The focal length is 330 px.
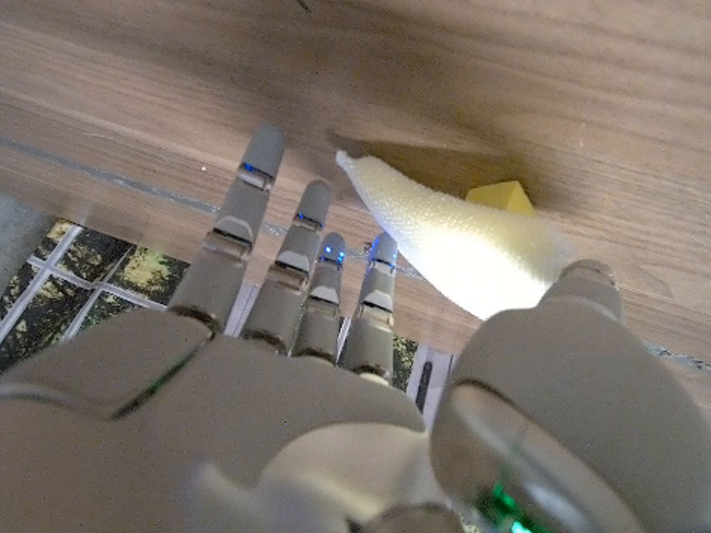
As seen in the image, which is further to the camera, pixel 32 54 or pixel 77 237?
pixel 77 237

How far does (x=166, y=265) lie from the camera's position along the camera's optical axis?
0.559m

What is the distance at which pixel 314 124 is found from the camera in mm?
159

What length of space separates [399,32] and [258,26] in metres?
0.053

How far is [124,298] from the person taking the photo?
0.537 m

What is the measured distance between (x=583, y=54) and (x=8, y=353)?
745 millimetres

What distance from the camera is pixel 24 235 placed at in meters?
0.589

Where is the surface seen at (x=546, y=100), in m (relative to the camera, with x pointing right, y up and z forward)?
(0.063, 0.051, 0.110)

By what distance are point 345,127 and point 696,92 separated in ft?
0.388

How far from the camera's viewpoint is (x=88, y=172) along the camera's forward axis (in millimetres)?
331

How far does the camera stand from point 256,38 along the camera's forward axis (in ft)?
0.426

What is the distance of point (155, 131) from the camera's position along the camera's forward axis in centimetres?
21.7

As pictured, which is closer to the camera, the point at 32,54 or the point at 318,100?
the point at 318,100

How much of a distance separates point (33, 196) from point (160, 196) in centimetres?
33.5

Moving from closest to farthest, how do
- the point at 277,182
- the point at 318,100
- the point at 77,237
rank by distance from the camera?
1. the point at 318,100
2. the point at 277,182
3. the point at 77,237

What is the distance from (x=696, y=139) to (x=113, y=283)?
2.179 ft

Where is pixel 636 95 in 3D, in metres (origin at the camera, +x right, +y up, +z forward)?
(0.084, 0.047, 0.099)

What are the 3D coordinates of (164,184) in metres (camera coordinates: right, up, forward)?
(-0.159, 0.063, 0.289)

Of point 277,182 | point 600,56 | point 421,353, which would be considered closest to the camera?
point 600,56

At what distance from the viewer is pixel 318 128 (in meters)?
0.161

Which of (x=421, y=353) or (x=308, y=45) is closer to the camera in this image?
(x=308, y=45)

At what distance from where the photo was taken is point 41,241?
0.609m

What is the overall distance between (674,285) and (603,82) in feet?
0.436
